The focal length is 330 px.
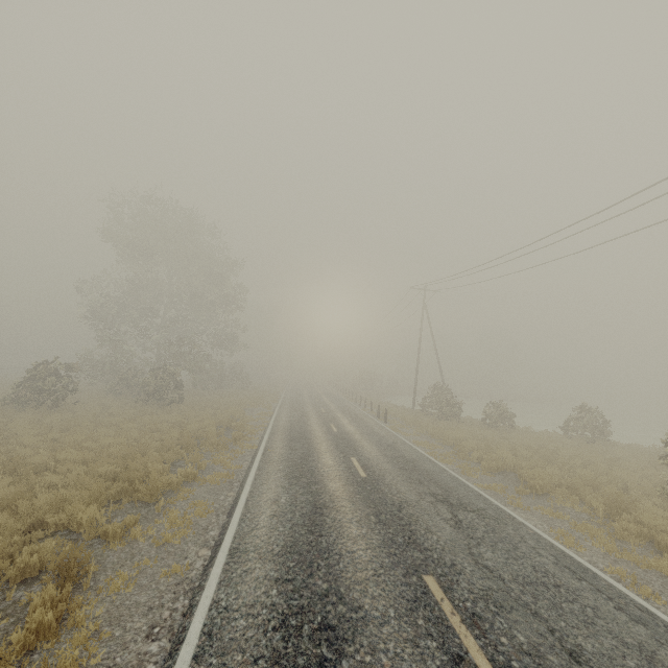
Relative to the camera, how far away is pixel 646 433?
32.6m

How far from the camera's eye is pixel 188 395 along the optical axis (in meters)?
29.8

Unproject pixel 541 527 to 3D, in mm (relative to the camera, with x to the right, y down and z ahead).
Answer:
(5365, 5013, 8648)

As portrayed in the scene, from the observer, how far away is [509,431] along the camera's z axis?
22531mm

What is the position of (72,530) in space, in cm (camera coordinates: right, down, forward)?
(-540, 406, 689)

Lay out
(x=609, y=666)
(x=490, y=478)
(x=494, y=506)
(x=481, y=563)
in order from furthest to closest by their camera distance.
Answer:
1. (x=490, y=478)
2. (x=494, y=506)
3. (x=481, y=563)
4. (x=609, y=666)

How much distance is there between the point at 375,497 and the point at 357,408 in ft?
69.1

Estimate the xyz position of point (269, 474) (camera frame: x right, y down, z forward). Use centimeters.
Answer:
(-208, 455, 1082)

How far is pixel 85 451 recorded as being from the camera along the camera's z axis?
11078 millimetres

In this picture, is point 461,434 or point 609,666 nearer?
point 609,666

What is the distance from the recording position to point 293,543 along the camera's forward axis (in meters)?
6.69

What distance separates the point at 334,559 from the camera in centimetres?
615

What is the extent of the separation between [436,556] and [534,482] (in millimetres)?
6984

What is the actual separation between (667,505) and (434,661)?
10.9 m

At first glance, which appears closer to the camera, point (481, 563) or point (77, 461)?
point (481, 563)

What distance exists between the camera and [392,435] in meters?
18.7

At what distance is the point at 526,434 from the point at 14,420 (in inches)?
1076

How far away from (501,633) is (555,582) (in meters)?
2.13

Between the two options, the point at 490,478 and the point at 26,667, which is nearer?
the point at 26,667

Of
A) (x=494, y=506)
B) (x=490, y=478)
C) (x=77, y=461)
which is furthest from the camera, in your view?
(x=490, y=478)

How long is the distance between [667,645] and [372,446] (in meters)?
11.1
